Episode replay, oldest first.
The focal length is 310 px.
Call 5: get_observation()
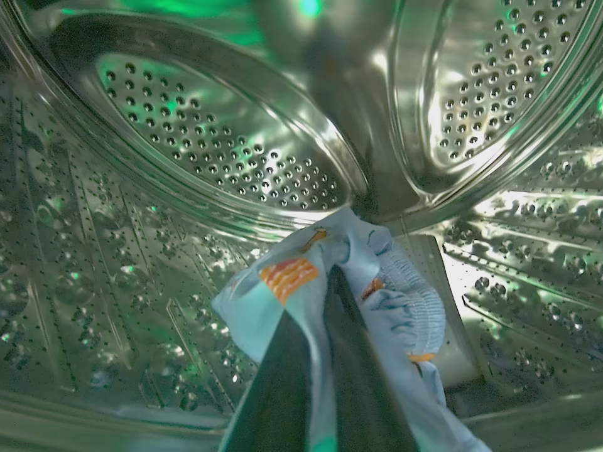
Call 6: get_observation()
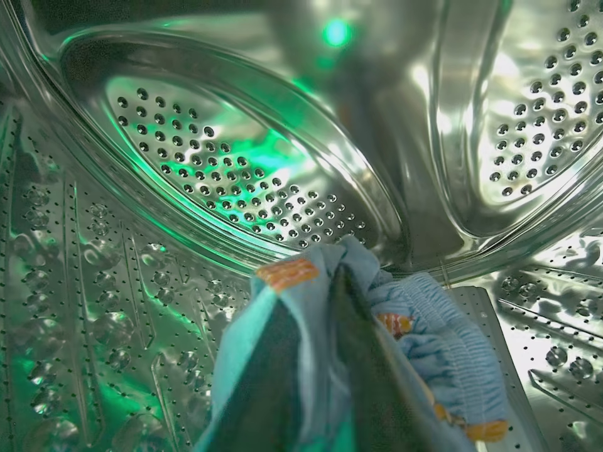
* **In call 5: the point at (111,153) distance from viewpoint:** 29.5 cm
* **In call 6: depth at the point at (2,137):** 21.6 cm
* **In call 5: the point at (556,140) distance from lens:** 24.9 cm
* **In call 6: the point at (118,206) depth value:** 27.1 cm
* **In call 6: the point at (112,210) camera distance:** 26.8 cm
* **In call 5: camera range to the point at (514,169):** 27.7 cm
